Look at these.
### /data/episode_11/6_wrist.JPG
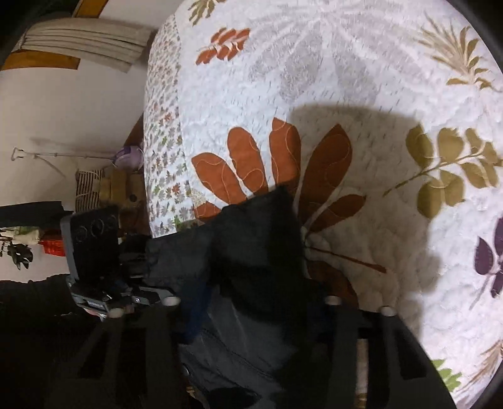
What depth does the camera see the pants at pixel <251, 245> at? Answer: 13.0cm
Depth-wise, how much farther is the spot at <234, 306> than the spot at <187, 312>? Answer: 5.2cm
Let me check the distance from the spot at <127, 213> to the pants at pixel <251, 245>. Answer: 163.0cm
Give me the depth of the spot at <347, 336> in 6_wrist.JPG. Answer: 5.4cm
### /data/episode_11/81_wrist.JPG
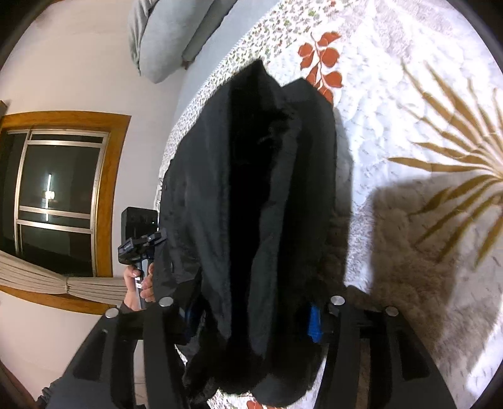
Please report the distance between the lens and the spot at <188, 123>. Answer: 47.3cm
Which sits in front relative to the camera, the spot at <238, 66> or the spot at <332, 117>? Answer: The spot at <332, 117>
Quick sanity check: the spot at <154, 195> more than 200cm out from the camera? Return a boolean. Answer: False
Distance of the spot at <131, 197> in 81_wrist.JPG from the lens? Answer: 131.9cm
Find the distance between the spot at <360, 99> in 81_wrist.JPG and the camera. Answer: 7.6cm
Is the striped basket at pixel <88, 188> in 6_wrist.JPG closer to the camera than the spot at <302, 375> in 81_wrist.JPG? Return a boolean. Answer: False
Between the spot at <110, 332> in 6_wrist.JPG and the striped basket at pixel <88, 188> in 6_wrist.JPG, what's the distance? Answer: 168.9cm
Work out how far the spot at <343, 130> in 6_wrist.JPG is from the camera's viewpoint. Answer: 9.9cm
